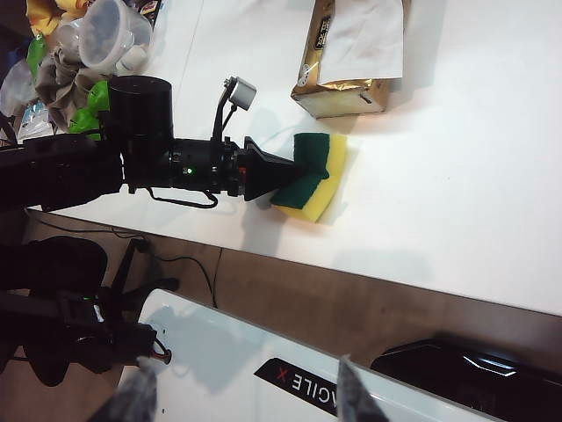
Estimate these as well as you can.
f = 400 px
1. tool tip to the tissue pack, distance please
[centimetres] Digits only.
36.6
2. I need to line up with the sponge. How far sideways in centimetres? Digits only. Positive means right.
+2.1
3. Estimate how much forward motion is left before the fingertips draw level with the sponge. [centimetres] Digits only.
32.4
